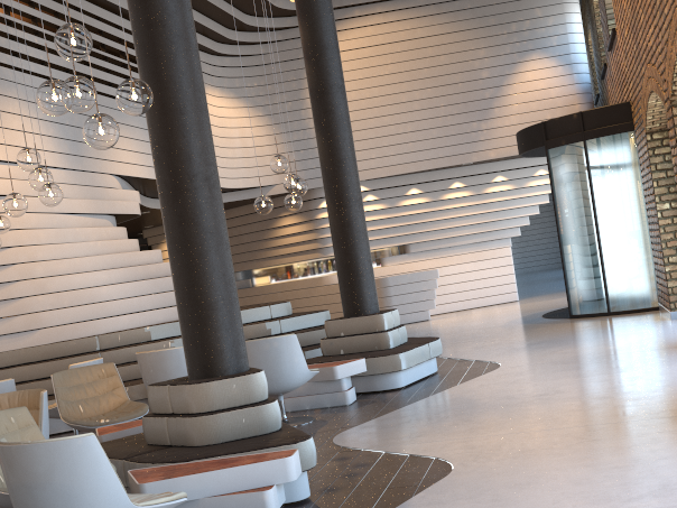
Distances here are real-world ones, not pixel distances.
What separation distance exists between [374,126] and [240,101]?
2459 millimetres

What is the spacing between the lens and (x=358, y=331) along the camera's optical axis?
9913 mm

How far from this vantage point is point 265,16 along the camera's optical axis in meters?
17.6

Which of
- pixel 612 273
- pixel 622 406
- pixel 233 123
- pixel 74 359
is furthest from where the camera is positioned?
pixel 233 123

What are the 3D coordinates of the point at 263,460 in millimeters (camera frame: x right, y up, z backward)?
(-364, -1008, -4764)

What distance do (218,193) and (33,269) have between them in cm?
524

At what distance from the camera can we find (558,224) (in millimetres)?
14062

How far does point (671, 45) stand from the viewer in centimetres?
853

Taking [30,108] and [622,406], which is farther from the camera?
[30,108]

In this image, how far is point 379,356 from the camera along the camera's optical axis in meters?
9.28

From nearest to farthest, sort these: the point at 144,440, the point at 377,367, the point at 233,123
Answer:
the point at 144,440
the point at 377,367
the point at 233,123

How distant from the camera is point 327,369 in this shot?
8814 mm

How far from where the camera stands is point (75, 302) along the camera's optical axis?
1073 centimetres

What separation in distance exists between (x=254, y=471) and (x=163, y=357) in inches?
161

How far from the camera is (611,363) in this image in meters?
8.92

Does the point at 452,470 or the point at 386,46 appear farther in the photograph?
the point at 386,46

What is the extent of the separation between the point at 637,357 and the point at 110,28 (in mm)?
8391

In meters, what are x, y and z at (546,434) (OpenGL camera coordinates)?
(1.30, -1.13, -6.20)

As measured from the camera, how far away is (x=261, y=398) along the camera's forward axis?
568 centimetres

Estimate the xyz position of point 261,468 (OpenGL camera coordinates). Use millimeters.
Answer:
(-371, -1036, -4713)

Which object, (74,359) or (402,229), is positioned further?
(402,229)

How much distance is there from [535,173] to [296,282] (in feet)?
16.5

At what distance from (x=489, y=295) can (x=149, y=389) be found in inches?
565
